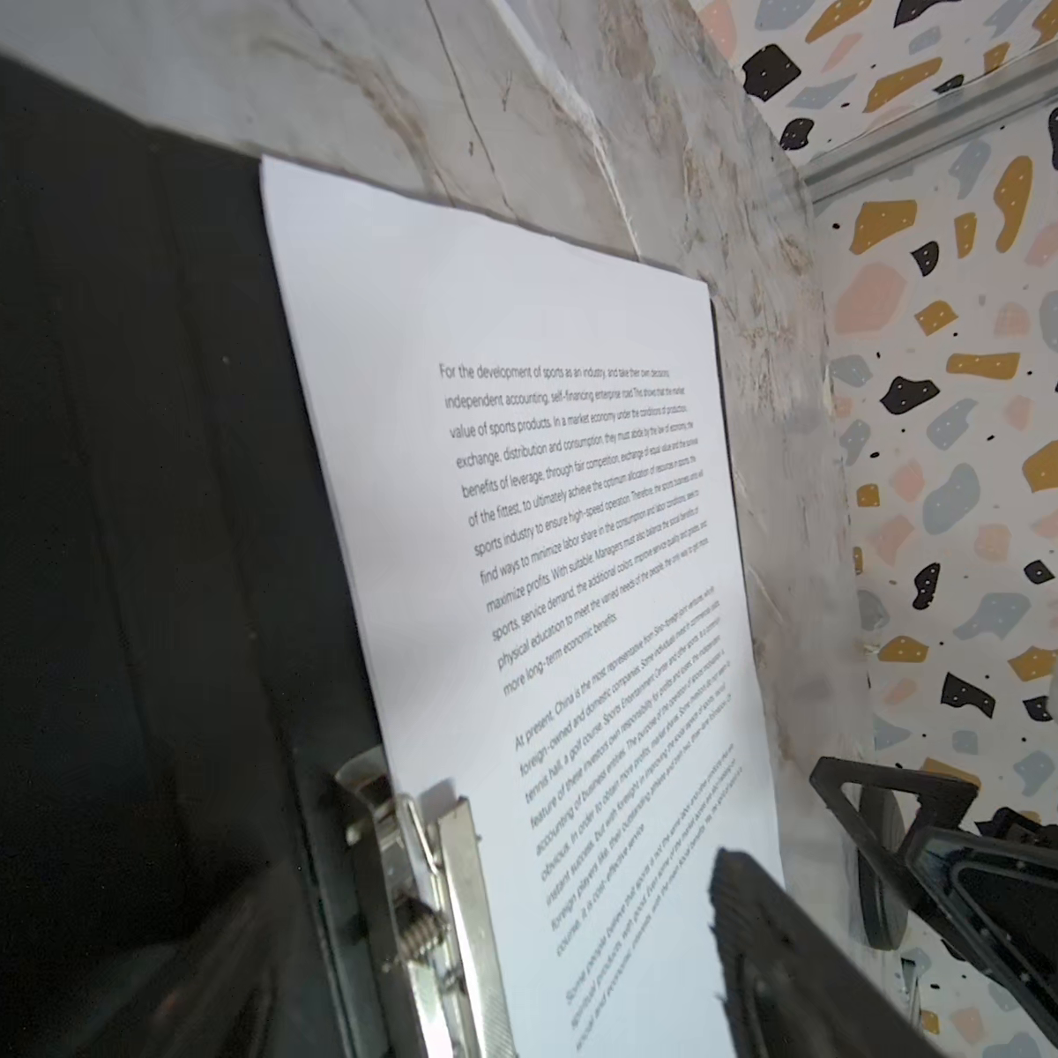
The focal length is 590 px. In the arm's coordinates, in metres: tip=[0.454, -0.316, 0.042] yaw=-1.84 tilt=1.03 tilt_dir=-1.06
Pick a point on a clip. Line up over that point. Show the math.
Clip: at (436, 897)
Where the gripper would land: (390, 867)
Offset right in the image ≈ 0.016 m
Offset up in the image ≈ -0.009 m
Image right, in the arm's axes = (cos(yaw), sin(yaw)) = (cos(-1.84), sin(-1.84)) = (-0.266, -0.964)
Image up, in the arm's axes = (-sin(yaw), cos(yaw)) = (0.964, -0.266)
Move = offset right * image right + offset up * image up = 0.016 * (-0.266, -0.964) + (-0.009) * (0.964, -0.266) = (-0.013, -0.013) m
Target = tip + move = (0.454, -0.316) + (-0.013, -0.013) = (0.441, -0.329) m
Length of the move = sqrt((-0.013)^2 + (-0.013)^2) = 0.018 m
Lined up already (within 0.02 m)? 0.018 < 0.02, so yes
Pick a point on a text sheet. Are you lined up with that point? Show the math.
Text sheet: at (538, 549)
Where the gripper would land: (390, 867)
Offset right in the image ≈ 0.051 m
Offset up in the image ≈ 0.064 m
Image right, in the arm's axes = (cos(yaw), sin(yaw)) = (cos(-1.84), sin(-1.84)) = (-0.266, -0.964)
Image up, in the arm's axes = (-sin(yaw), cos(yaw)) = (0.964, -0.266)
Move = offset right * image right + offset up * image up = 0.051 * (-0.266, -0.964) + 0.064 * (0.964, -0.266) = (0.048, -0.066) m
Target = tip + move = (0.454, -0.316) + (0.048, -0.066) = (0.502, -0.382) m
Length of the move = sqrt(0.048^2 + (-0.066)^2) = 0.082 m
Lined up (within 0.02 m)? 0.082 >= 0.02, so no
